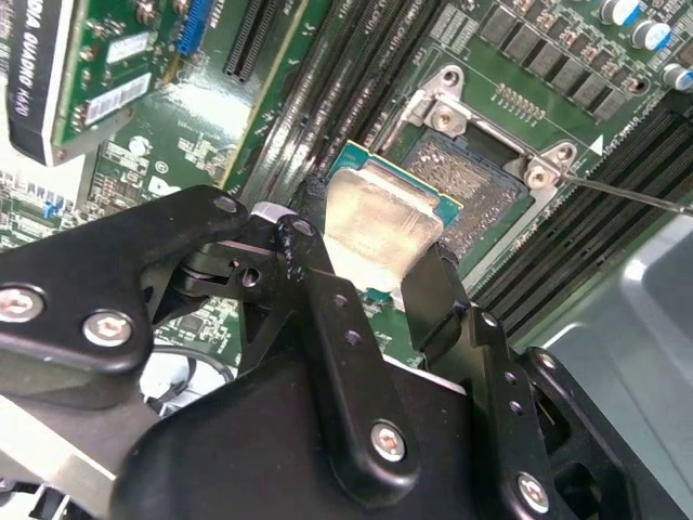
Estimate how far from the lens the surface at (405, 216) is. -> approx. 14.4 centimeters
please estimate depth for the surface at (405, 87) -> approx. 15.6 centimeters
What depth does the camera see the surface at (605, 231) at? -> approx. 18.6 centimeters
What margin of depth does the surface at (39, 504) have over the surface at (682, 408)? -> approx. 5.8 centimeters
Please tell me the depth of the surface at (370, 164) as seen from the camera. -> approx. 13.7 centimeters
